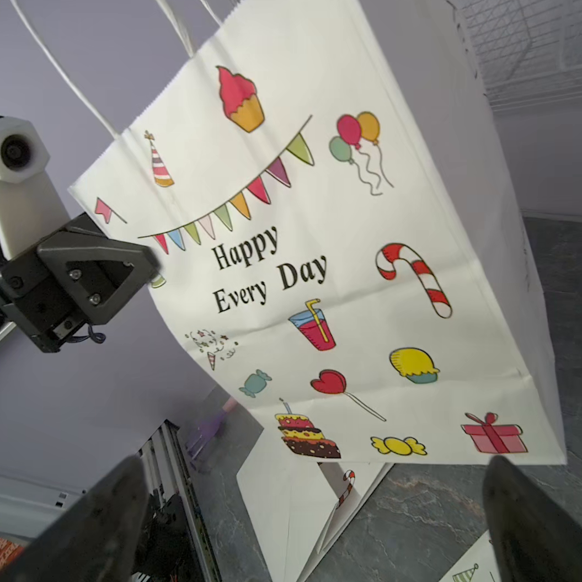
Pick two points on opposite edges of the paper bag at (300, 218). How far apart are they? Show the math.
Real span: about 25.3 cm
Endpoints: (238, 6), (372, 460)
Apparent span = sqrt((372 - 238)^2 + (460 - 6)^2) = 473 px
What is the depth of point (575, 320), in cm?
46.6
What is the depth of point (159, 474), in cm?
75.3
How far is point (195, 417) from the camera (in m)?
0.829
